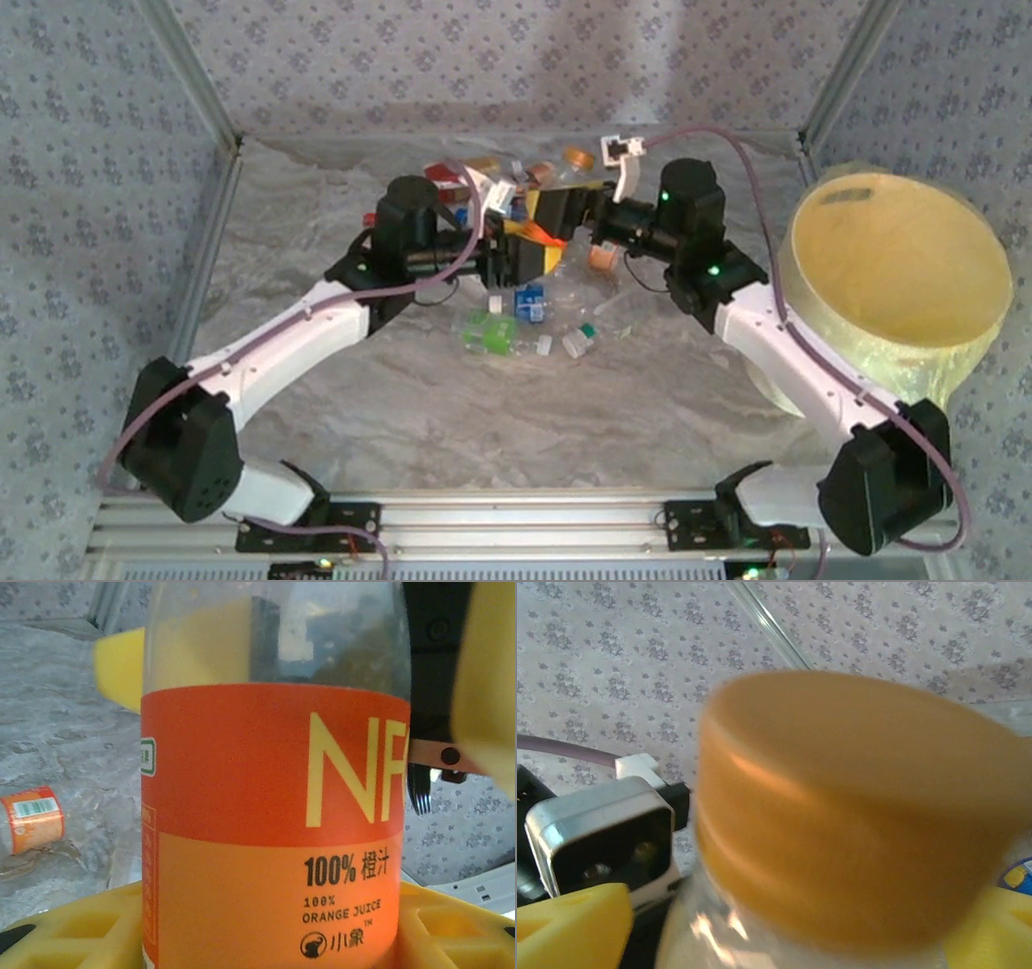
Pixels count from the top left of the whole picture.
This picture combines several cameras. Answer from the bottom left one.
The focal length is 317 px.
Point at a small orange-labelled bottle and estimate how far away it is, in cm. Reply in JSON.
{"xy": [32, 820], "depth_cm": 28.4}
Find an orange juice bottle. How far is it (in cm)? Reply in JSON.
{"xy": [273, 824], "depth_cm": 4.8}
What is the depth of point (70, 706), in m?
0.469
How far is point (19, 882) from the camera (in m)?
0.295
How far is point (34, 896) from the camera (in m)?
0.295
